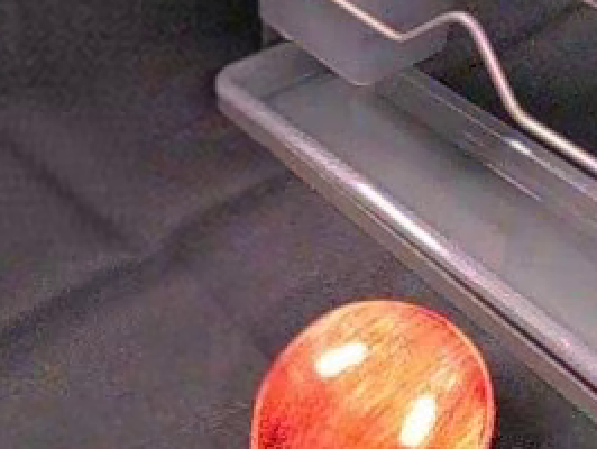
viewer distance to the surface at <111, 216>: 0.315 m
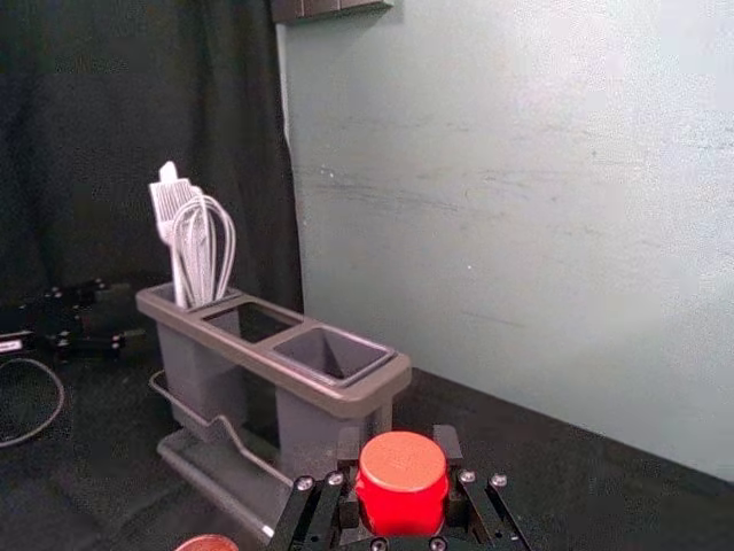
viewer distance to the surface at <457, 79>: 0.728 m
